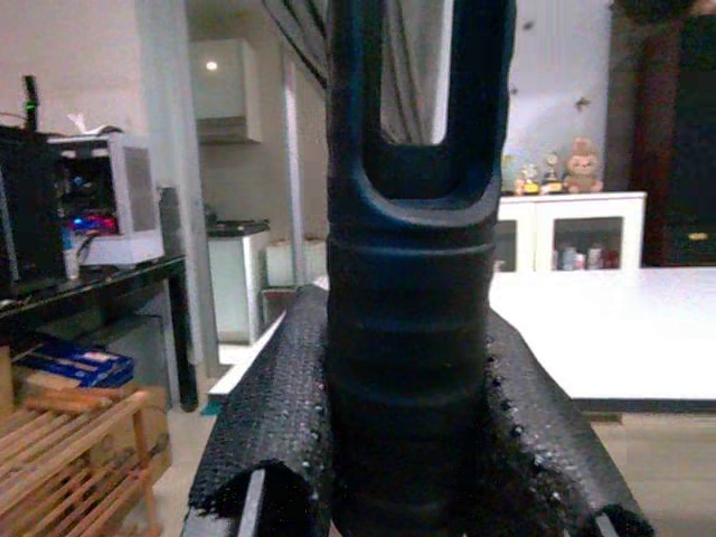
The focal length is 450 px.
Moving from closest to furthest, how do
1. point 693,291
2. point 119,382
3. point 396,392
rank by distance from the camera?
point 396,392 → point 693,291 → point 119,382

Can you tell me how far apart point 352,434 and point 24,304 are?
48.88 inches

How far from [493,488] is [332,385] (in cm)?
2.6

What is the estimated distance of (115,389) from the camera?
1027 millimetres

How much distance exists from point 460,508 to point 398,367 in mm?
27

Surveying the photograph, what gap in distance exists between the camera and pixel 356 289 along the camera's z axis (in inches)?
2.42

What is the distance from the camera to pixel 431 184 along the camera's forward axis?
69 millimetres

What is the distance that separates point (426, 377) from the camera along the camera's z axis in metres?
0.06

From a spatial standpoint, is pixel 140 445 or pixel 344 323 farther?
pixel 140 445

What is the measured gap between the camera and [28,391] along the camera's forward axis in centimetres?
109.8

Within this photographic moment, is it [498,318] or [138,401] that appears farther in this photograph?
[138,401]

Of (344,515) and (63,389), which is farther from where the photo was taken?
(63,389)

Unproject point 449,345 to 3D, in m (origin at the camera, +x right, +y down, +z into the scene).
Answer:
(0.012, 0.011, 0.061)

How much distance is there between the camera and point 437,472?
0.07 m

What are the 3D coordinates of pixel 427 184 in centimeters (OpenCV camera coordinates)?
(1.1, -1.2, 6.9)

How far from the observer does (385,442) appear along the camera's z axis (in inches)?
2.52

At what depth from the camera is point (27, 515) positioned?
3.013 feet

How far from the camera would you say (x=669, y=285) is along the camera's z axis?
3.019ft

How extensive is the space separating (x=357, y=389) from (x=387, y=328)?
0.01 meters

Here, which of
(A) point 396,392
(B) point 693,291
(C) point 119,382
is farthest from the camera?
(C) point 119,382

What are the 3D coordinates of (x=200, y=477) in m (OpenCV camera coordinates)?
(-0.019, 0.026, 0.056)

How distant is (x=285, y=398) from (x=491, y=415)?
0.094 feet
